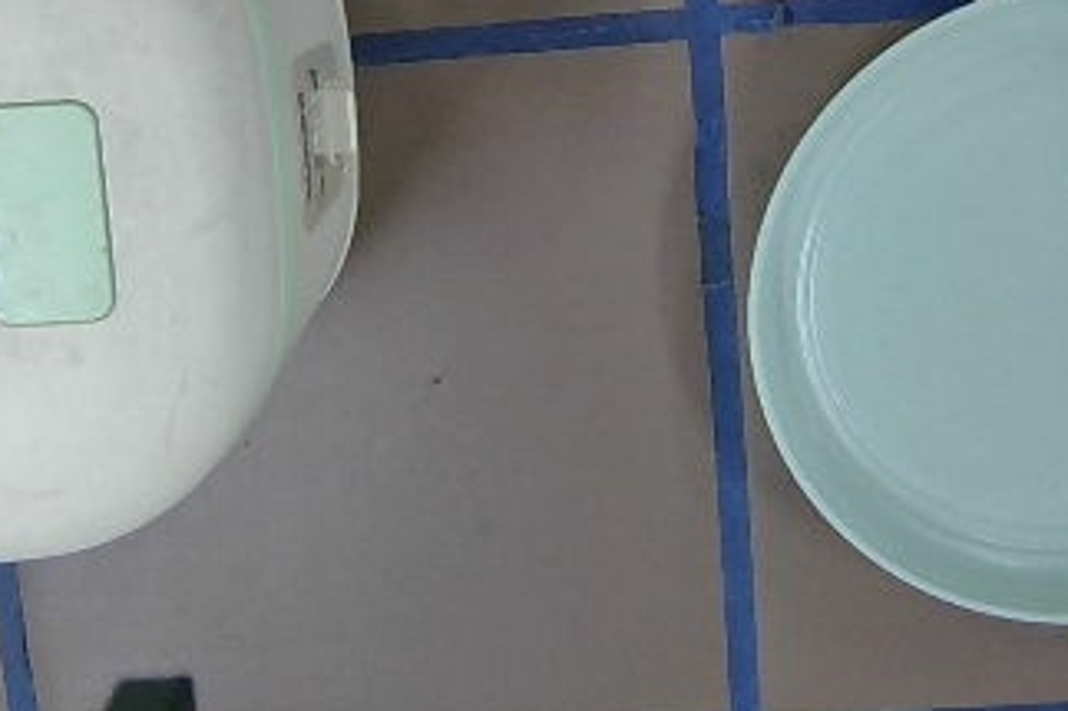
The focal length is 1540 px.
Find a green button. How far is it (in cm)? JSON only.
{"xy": [31, 147], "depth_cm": 30.6}
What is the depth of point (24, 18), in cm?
30.3
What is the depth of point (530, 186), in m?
0.49
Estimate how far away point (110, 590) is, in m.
0.52
